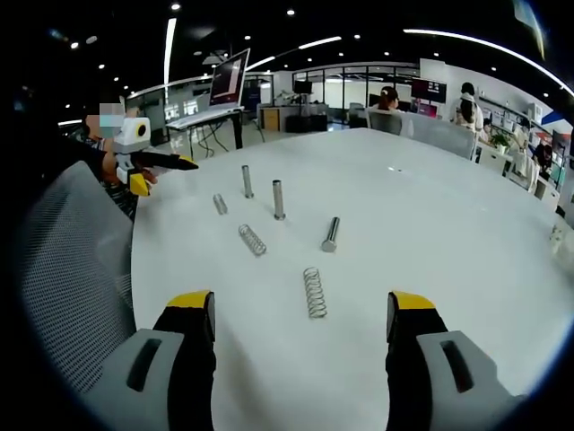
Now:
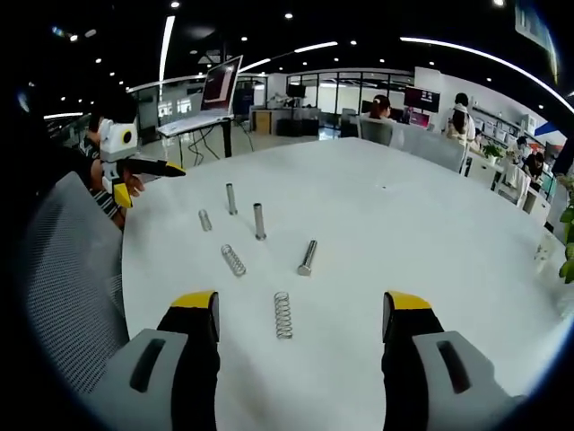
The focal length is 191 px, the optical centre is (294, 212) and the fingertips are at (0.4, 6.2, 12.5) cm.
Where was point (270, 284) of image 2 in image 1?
[293, 262]
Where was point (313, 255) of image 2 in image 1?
[336, 231]
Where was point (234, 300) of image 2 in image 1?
[254, 281]
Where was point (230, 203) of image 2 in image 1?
[245, 187]
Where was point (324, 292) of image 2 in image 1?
[352, 267]
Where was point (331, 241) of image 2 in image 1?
[353, 219]
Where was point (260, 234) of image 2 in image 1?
[279, 214]
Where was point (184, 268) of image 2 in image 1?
[199, 252]
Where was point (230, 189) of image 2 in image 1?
[245, 171]
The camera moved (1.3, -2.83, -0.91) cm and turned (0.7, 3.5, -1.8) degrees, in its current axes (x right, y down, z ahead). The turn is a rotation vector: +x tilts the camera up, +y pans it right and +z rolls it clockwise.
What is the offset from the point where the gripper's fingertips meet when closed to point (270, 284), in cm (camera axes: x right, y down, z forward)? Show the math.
In image 1: (293, 262)
Lens distortion: too large to triangulate
Depth by eye ≈ 21.9 cm
Right of the camera ≈ -2.9 cm
Down from the camera ≈ 8.7 cm
From the fingertips = (right, down, depth) − fingertips = (-2.9, 8.7, 21.9) − (0.4, 6.2, 12.5) = (-3.3, 2.5, 9.4) cm
Between the fingers? no
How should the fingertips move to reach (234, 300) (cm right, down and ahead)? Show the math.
In image 1: (254, 281)
Lens distortion: too large to triangulate
Depth by eye ≈ 19.5 cm
Right of the camera ≈ -6.9 cm
Down from the camera ≈ 10.1 cm
From the fingertips = (right, down, depth) − fingertips = (-6.9, 10.1, 19.5) − (0.4, 6.2, 12.5) = (-7.3, 3.9, 7.0) cm
Between the fingers? no
